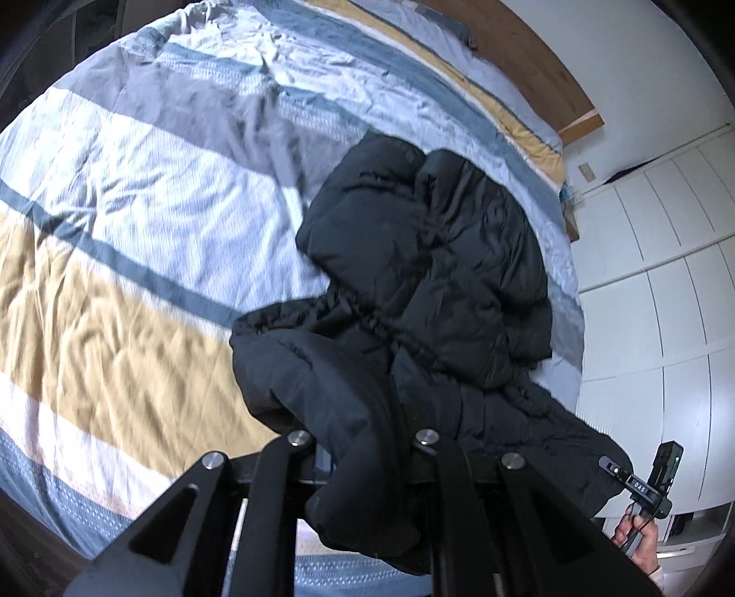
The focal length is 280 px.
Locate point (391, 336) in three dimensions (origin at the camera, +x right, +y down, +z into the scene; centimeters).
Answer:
(3.0, 3.0, 30.9)

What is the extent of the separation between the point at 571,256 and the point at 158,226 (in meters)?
1.304

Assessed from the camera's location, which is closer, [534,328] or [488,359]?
[488,359]

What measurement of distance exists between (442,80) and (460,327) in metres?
1.003

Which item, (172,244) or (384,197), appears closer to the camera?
(172,244)

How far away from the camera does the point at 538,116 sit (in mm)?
1017

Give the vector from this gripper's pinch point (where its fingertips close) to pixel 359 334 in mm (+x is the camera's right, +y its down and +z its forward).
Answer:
(-5, -8, 171)

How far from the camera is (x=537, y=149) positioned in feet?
3.370

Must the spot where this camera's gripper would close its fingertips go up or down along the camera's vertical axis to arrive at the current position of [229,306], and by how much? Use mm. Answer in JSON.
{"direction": "up", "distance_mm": 38}

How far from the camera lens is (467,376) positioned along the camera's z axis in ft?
1.061

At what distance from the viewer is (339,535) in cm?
5.8

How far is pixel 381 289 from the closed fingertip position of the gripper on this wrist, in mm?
167

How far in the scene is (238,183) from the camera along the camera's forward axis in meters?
0.310

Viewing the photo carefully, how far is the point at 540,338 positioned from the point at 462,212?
11.38 inches

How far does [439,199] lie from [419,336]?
7.91 inches

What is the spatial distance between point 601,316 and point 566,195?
82.9cm

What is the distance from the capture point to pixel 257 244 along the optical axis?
1.007ft

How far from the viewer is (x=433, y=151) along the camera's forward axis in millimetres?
376

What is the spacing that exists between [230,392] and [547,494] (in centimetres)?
28.2

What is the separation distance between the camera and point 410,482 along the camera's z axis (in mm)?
70

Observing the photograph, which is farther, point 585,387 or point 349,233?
point 585,387

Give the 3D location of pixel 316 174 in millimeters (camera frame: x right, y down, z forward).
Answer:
(-71, -200, 380)

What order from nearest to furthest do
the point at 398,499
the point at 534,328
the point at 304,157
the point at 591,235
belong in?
the point at 398,499
the point at 304,157
the point at 534,328
the point at 591,235

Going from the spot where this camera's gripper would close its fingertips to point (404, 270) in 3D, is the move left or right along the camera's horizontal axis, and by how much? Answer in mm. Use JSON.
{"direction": "right", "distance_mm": 44}

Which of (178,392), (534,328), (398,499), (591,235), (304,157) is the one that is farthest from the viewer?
(591,235)

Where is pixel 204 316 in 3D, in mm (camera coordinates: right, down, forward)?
(-167, 7, 260)

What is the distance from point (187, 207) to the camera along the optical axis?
0.269 metres
